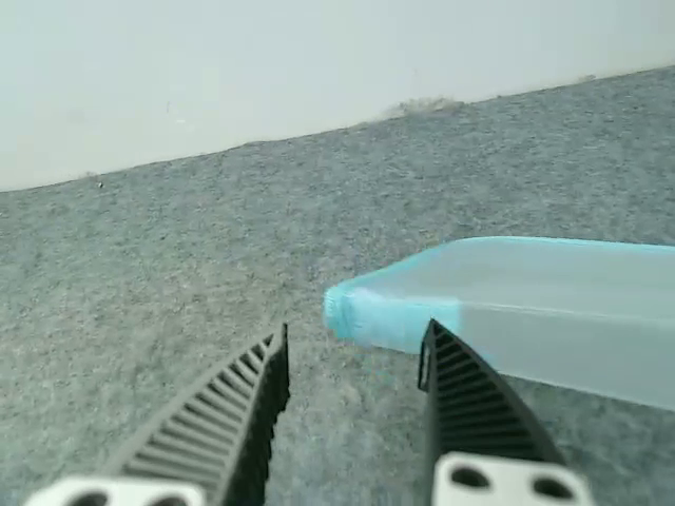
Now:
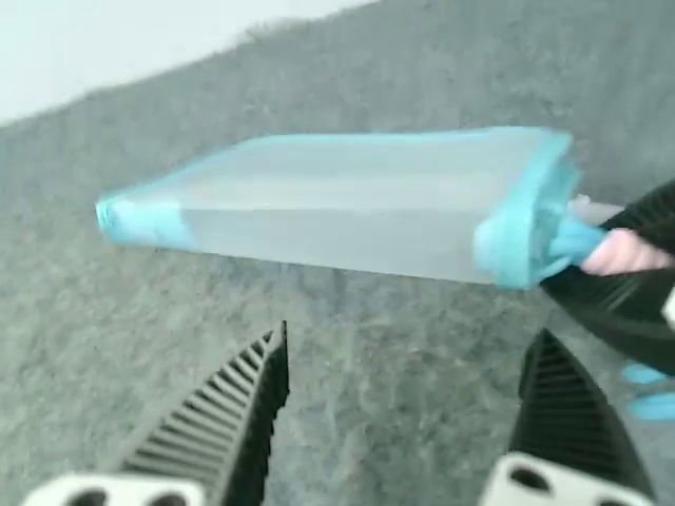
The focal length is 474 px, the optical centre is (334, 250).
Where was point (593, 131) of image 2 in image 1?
out of view
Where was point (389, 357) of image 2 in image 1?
hidden
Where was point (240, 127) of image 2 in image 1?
[385, 186]
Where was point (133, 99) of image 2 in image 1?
[286, 152]
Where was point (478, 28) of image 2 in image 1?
[646, 128]
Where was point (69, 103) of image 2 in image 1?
[228, 148]
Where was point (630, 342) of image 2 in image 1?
out of view
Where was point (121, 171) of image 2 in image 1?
[265, 209]
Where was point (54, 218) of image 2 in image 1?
[196, 240]
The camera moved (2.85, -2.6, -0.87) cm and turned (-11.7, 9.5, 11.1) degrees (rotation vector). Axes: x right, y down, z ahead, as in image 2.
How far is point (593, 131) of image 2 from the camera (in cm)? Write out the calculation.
Same point in image 1: out of view, so can't triangulate
Depth: about 25.2 cm
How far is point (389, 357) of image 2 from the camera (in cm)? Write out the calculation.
Same point in image 1: hidden, so can't triangulate
Depth: about 21.5 cm
